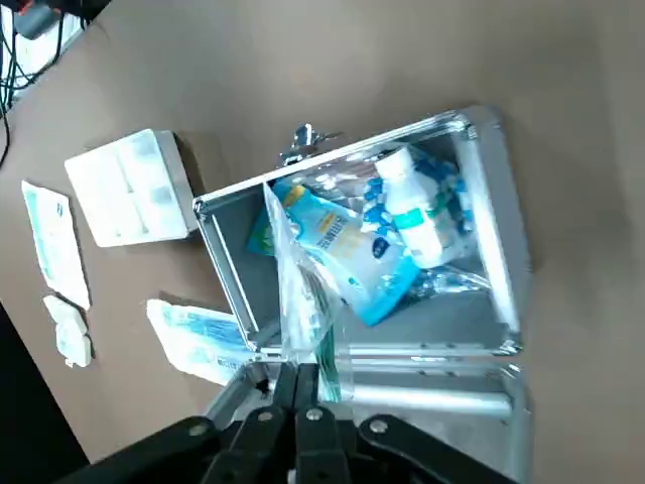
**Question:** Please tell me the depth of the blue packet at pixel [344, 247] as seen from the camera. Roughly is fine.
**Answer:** Around 37 centimetres.

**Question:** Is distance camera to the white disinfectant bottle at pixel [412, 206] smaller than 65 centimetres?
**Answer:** Yes.

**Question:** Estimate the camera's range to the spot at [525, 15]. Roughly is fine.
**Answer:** Around 28 centimetres.

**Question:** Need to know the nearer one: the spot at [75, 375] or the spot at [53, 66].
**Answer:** The spot at [53, 66].

